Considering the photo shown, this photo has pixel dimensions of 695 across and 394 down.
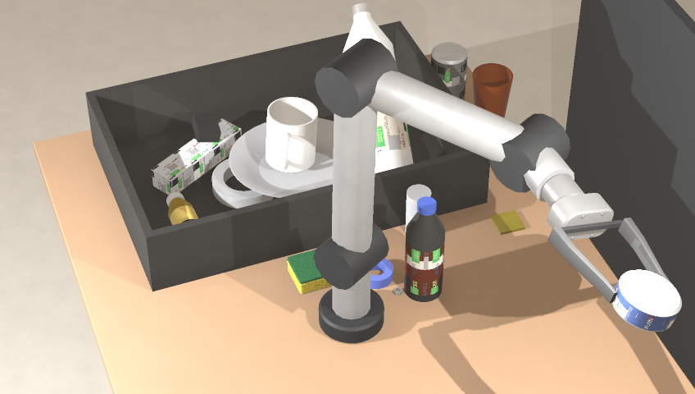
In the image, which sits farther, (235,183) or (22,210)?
(22,210)

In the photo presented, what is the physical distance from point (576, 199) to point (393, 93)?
0.286m

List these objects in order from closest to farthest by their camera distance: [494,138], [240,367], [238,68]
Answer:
[494,138], [240,367], [238,68]

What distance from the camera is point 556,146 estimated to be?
2.102m

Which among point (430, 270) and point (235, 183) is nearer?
point (430, 270)

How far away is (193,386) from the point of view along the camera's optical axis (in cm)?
231.7

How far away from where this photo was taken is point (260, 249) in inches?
98.34

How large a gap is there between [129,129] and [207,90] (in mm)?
157

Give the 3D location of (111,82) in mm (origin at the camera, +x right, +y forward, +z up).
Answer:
(-622, 3994, 302)

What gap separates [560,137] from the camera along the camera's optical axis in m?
2.111

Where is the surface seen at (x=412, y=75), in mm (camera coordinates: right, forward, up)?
(120, 2793, 223)

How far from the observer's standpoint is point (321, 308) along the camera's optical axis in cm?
239.1

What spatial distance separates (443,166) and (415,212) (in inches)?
3.62

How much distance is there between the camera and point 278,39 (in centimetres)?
413.5

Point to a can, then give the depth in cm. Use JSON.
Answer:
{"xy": [647, 300], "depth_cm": 190.9}

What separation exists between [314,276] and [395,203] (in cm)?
20.1

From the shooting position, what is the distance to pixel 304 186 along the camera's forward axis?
2589mm

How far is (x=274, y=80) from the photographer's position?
2.789 metres

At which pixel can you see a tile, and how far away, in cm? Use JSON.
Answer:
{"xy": [507, 222], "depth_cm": 258.2}
